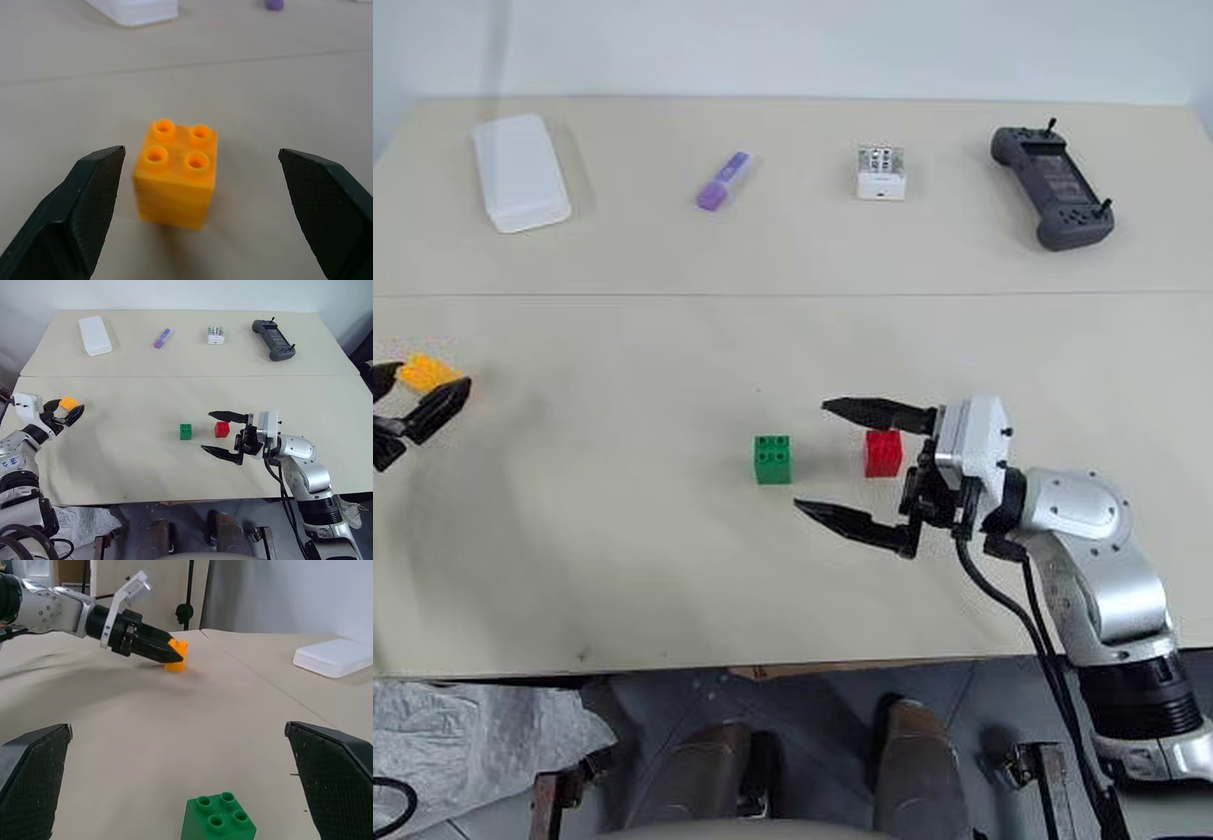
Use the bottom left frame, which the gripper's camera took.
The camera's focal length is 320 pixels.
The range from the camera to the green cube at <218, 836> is 6.6 inches.
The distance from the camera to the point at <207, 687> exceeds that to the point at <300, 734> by 13.6 inches.
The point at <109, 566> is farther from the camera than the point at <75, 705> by 26.1 inches.
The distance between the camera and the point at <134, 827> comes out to 8.4 inches.
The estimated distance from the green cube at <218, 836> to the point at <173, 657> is 12.2 inches.
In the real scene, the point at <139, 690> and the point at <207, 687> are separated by 3.9 inches, point to point.
